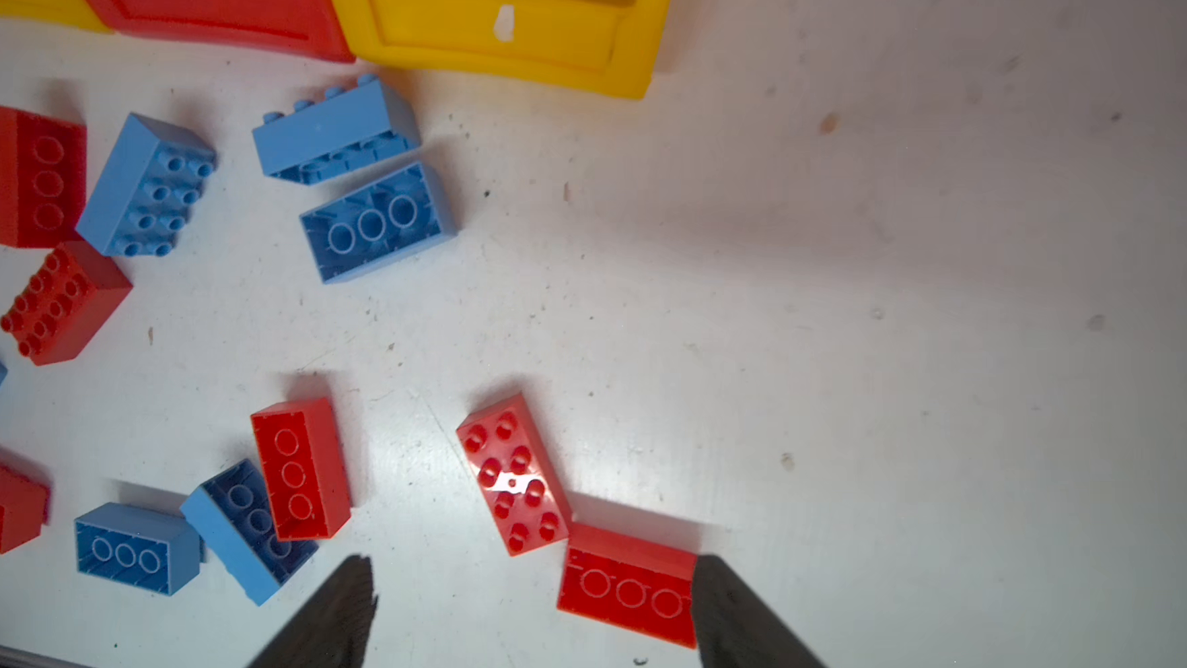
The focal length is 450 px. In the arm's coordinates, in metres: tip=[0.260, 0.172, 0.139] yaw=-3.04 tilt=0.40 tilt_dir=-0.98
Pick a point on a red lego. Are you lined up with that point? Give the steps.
Red lego: pixel (33, 146)
Spot straight below the gripper: (575, 401)
Error right in the image ≈ -0.272 m
Error up in the image ≈ 0.119 m
Image right, in the arm's axes = (cos(yaw), sin(yaw)) = (cos(-3.04), sin(-3.04)) = (-0.995, -0.101)
Image up, in the arm's axes = (-sin(yaw), cos(yaw)) = (0.101, -0.995)
Move = error right × image right + error up × image up = -0.272 × (-0.995, -0.101) + 0.119 × (0.101, -0.995) = (0.283, -0.091) m
Goal = tip + move = (0.260, 0.172) + (0.283, -0.091) = (0.543, 0.081) m
Length of the move = √(0.283² + (-0.091)²) = 0.297 m
Lined up (within 0.02 m)? 0.297 ≥ 0.02, so no
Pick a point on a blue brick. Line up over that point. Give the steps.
Blue brick: pixel (159, 165)
Spot straight below the gripper: (575, 401)
Error right in the image ≈ -0.194 m
Error up in the image ≈ 0.106 m
Image right, in the arm's axes = (cos(yaw), sin(yaw)) = (cos(-3.04), sin(-3.04)) = (-0.995, -0.101)
Image up, in the arm's axes = (-sin(yaw), cos(yaw)) = (0.101, -0.995)
Move = error right × image right + error up × image up = -0.194 × (-0.995, -0.101) + 0.106 × (0.101, -0.995) = (0.204, -0.086) m
Goal = tip + move = (0.260, 0.172) + (0.204, -0.086) = (0.464, 0.086) m
Length of the move = √(0.204² + (-0.086)²) = 0.221 m
Lined up to begin with (within 0.02 m)? 0.221 ≥ 0.02, so no
